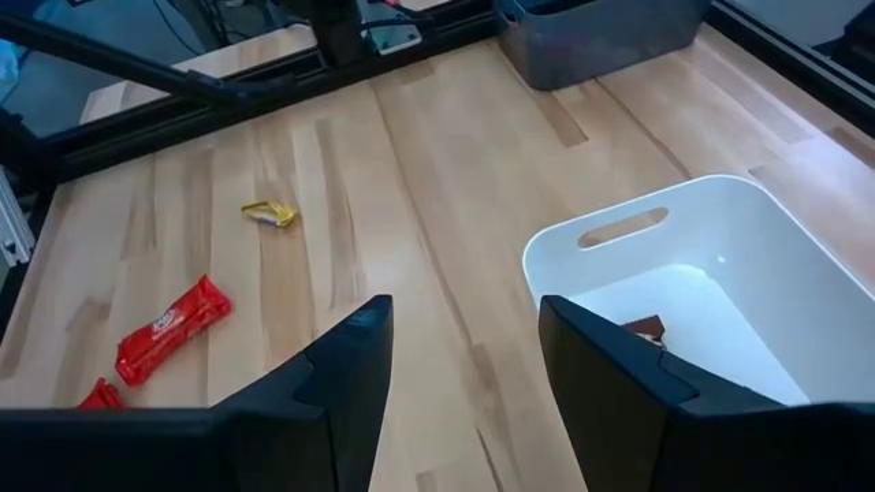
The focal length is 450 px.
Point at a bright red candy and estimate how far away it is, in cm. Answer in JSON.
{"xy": [201, 306], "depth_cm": 34.4}
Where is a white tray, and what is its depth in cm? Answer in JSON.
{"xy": [763, 308], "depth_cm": 25.9}
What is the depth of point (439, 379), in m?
0.291
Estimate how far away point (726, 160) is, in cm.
35.2
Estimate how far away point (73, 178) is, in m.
0.508
